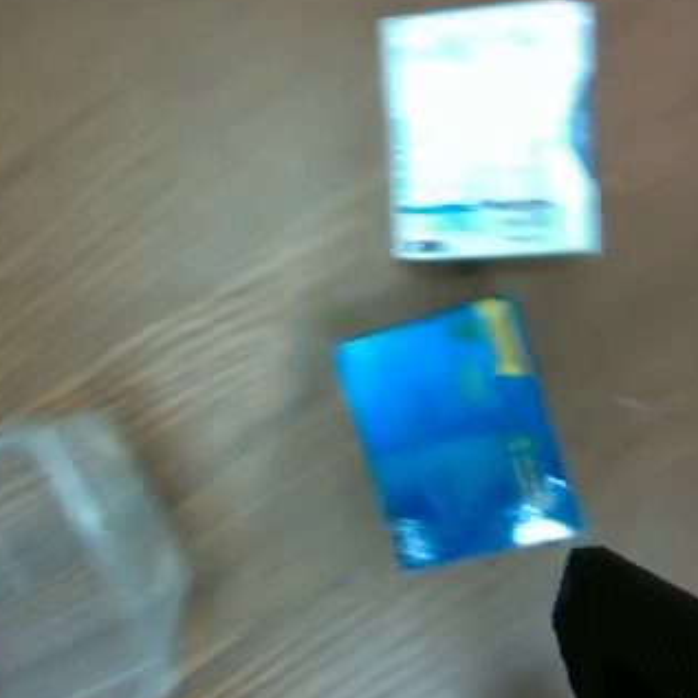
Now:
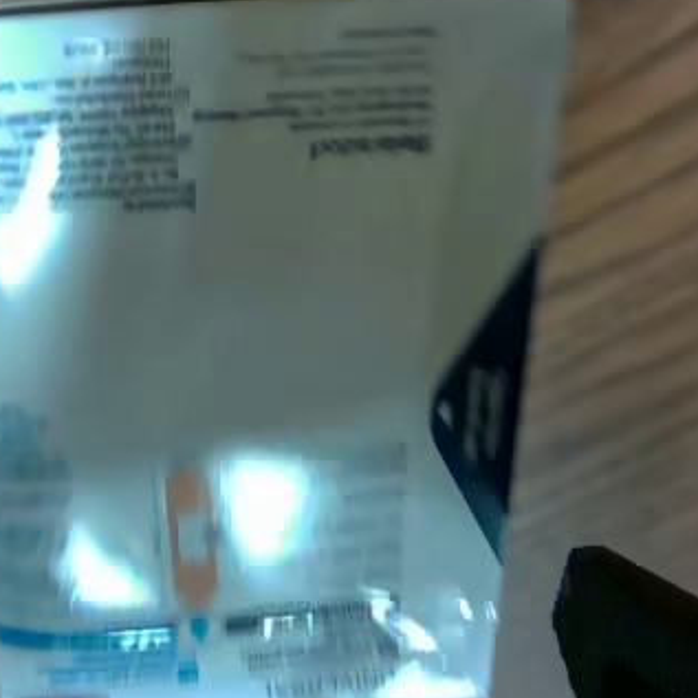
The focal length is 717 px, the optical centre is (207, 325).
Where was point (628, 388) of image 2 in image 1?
[645, 169]
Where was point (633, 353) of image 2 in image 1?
[643, 153]
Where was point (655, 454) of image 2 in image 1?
[663, 201]
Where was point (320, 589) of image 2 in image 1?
[520, 195]
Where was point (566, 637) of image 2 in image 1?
on the gripper
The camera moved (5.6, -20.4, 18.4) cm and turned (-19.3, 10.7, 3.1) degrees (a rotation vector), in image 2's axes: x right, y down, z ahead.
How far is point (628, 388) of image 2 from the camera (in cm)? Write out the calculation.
Same point in image 1: (645, 169)
Lens distortion: small
Corrected for the turn = (645, 169) rotated by (19.3, -10.7, -3.1) degrees = (509, -108)
Disparity in y = -108 - 388 = -496 px
Pixels from centre = -108 - 325 = -433 px
Depth = (focal length × move down - pixels from centre × move ahead) / disparity = (717 × (-20.4) - (-433) × 18.4) / (-496) = (-14626.8 - (-7967.2)) / (-496) = -6659.6 / (-496) = 13.4 cm
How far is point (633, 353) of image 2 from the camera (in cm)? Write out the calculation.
Same point in image 1: (643, 153)
Lens distortion: small
Corrected for the turn = (643, 153) rotated by (19.3, -10.7, -3.1) degrees = (509, -127)
Disparity in y = -127 - 353 = -480 px
Pixels from centre = -127 - 325 = -452 px
Depth = (focal length × move down - pixels from centre × move ahead) / disparity = (717 × (-20.4) - (-452) × 18.4) / (-480) = (-14626.8 - (-8316.8)) / (-480) = -6310 / (-480) = 13.1 cm
